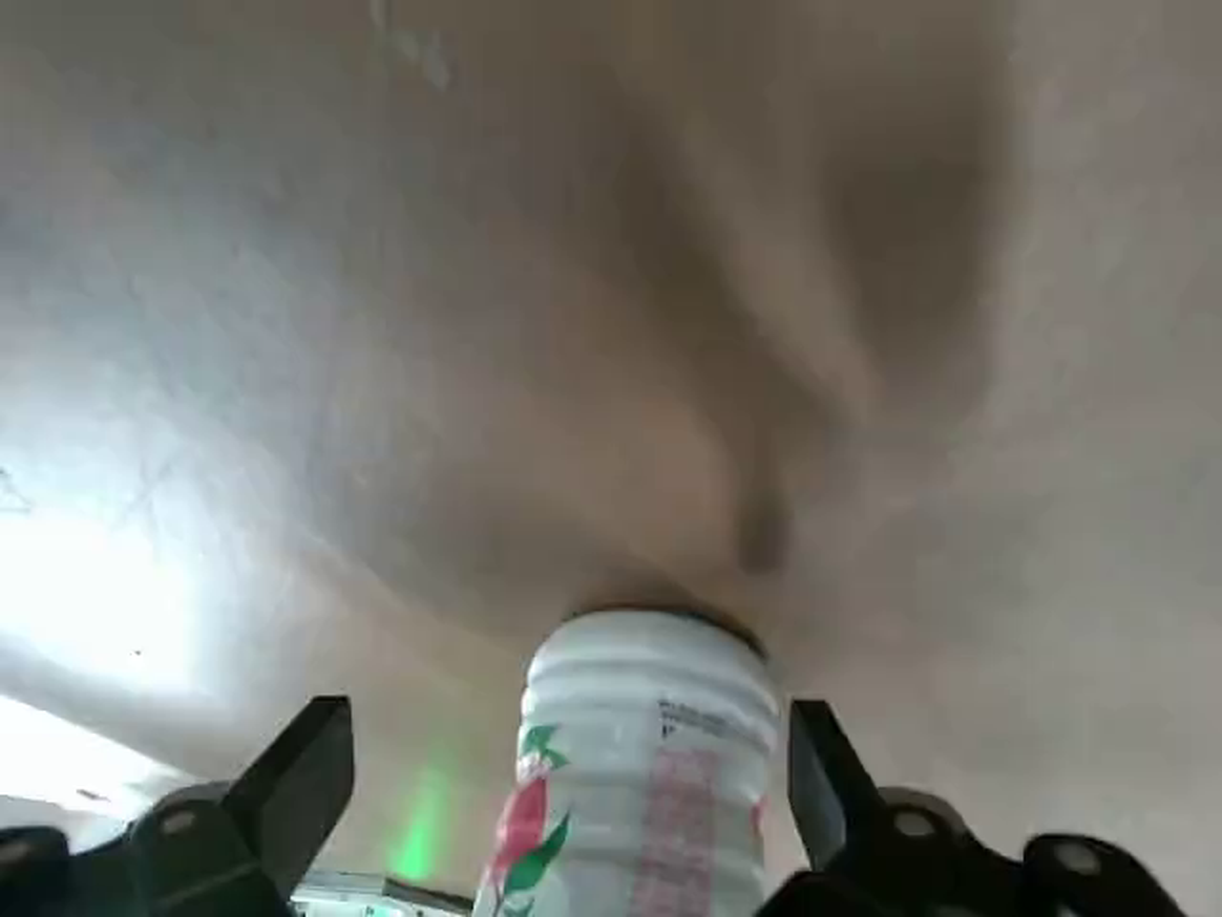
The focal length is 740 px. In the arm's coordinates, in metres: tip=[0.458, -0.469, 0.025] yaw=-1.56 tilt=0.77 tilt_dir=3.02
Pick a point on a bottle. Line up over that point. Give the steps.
Bottle: at (652, 715)
Going straight down, the gripper lands at: (575, 709)
Error right in the image ~ 0.016 m
Error up in the image ~ -0.004 m
Image right, in the arm's axes = (cos(yaw), sin(yaw)) = (cos(-1.56), sin(-1.56)) = (0.011, -1.000)
Image up, in the arm's axes = (-sin(yaw), cos(yaw)) = (1.000, 0.011)
Move = error right * image right + error up * image up = 0.016 * (0.011, -1.000) + (-0.004) * (1.000, 0.011) = (-0.004, -0.016) m
New position = tip + move = (0.458, -0.469) + (-0.004, -0.016) = (0.454, -0.485) m
Length of the move = sqrt((-0.004)**2 + (-0.016)**2) = 0.016 m
Lined up to begin with (within 0.02 m)? 0.016 < 0.02, so yes
